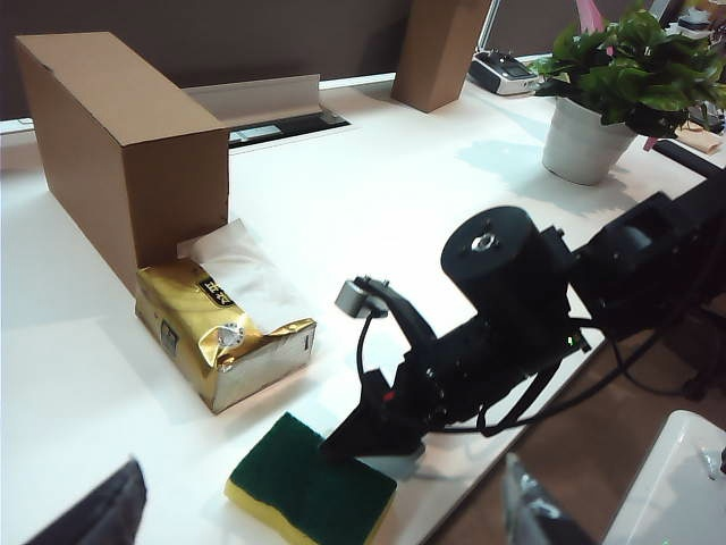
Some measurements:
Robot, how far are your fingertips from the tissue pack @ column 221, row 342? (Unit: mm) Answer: 333
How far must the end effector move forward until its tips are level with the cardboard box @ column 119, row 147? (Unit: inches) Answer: 12.6
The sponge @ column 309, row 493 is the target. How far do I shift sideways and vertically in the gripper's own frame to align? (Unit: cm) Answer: left: 3.7, then down: 23.0
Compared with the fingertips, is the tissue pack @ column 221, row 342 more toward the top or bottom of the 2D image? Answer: top
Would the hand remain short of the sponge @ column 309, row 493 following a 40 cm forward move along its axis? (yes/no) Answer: no
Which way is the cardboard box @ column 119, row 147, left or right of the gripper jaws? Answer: left
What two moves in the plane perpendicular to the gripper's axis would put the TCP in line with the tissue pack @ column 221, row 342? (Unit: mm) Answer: left: 113, then down: 166
